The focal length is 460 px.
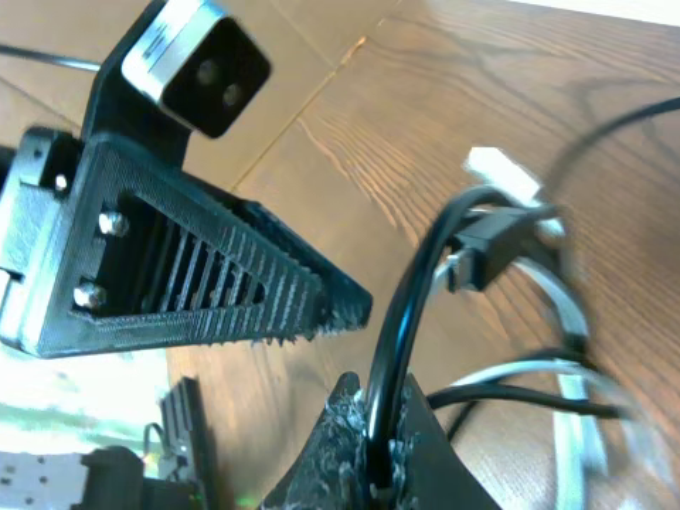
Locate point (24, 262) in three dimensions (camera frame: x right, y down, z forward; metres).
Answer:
(-0.090, 0.002, 0.136)

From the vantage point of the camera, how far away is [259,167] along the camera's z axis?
0.935 meters

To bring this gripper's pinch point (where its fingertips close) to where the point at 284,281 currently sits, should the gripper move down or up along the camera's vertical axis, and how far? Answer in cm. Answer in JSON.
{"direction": "up", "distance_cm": 2.7}

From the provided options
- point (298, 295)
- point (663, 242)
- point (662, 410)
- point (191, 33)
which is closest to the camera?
point (298, 295)

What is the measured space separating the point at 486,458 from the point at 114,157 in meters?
0.367

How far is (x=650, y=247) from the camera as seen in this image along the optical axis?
0.367m

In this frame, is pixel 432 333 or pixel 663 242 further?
pixel 432 333

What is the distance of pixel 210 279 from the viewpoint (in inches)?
5.34

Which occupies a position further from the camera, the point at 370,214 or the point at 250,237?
the point at 370,214

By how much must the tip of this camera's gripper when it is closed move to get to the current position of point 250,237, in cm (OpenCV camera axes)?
(-3.0, -3.9, 3.5)

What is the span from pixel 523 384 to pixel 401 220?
0.265 meters

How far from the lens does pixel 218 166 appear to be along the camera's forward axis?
0.940 meters

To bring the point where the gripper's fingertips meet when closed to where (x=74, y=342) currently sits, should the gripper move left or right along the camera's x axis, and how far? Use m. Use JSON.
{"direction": "left", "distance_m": 0.077}

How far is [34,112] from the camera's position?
0.781 meters

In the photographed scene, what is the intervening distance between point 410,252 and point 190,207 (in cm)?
43.6

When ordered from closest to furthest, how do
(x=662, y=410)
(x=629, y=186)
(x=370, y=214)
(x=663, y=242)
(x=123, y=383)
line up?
1. (x=662, y=410)
2. (x=663, y=242)
3. (x=629, y=186)
4. (x=370, y=214)
5. (x=123, y=383)

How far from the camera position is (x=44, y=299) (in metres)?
0.127

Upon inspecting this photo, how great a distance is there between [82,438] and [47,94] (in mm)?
831

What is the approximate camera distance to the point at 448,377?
1.433 ft

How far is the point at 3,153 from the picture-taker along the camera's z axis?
185 millimetres

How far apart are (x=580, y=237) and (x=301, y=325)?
1.217ft

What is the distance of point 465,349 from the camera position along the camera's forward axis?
1.440 feet

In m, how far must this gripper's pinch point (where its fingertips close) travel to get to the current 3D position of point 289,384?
0.506

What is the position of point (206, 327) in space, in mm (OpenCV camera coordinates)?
(-37, 20, 130)

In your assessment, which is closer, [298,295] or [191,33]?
[298,295]

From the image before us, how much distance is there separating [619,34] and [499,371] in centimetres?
39.8

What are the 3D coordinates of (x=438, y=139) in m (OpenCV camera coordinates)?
(0.133, -0.155, 0.610)
